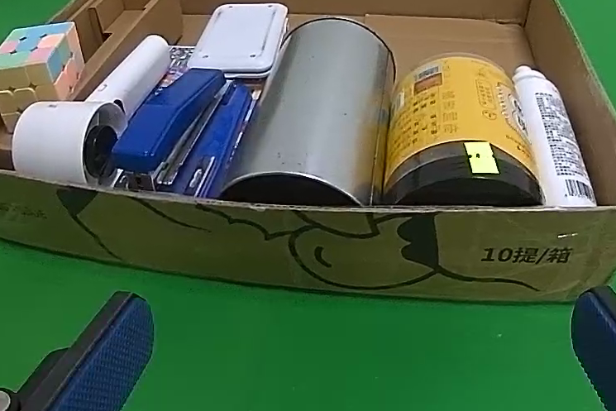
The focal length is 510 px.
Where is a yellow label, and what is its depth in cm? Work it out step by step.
Pixel: (452, 97)
Opposite edges: (390, 122), (520, 112)
Size in pixels = sqrt((520 - 390)^2 + (122 - 112)^2) = 130 px
Real size: about 7.5 cm
Depth = focal length * real size / size in pixels = 510 * 7.5 / 130 = 29.4 cm
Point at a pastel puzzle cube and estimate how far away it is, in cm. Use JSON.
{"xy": [35, 64], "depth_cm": 29.0}
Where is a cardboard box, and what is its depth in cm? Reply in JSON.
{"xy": [430, 4], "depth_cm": 51.2}
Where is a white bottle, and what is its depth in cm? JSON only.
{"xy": [567, 188], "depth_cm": 26.7}
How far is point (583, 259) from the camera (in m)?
0.239
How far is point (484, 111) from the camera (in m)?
0.270
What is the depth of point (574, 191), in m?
0.264
